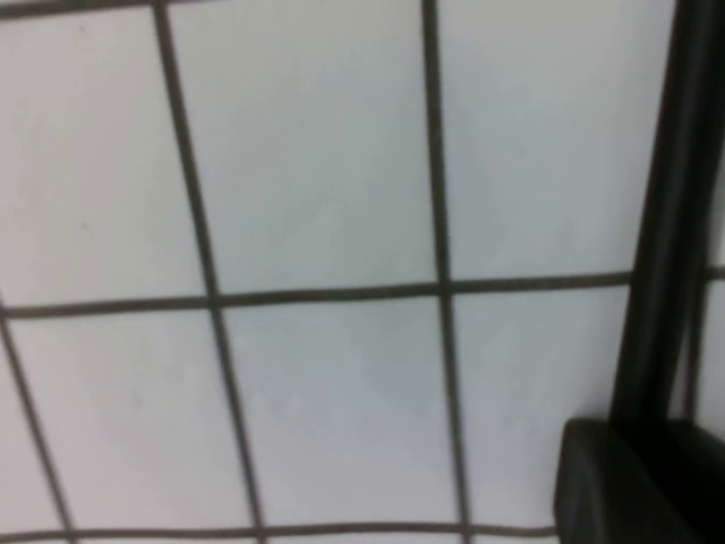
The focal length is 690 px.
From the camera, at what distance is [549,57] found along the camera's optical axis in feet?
0.37

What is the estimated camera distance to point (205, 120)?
4.90 inches

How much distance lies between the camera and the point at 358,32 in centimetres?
11.6

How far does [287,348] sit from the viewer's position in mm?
139

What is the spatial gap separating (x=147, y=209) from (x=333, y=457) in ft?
0.21

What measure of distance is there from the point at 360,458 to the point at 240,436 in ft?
0.09

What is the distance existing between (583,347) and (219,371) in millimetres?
73

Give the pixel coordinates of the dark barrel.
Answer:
[668, 217]

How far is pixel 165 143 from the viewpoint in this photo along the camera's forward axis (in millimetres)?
127

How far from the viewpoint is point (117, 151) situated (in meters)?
0.13

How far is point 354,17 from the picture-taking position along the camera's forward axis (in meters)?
0.12

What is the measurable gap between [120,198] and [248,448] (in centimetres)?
5.9

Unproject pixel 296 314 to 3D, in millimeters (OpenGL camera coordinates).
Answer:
(-13, -5, -136)

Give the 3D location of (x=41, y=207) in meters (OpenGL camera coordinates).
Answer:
(-0.062, 0.015, -0.134)

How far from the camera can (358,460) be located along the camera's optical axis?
0.15 m
